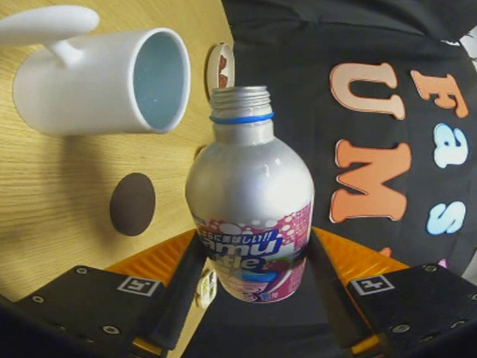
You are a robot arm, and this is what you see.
Estimate the bottle's real width, not how big it looks in the image. Answer in centimeters.

I'd say 6.1 cm.

What's the range from the camera to the cup (centimeters)?

10.0 cm or so.

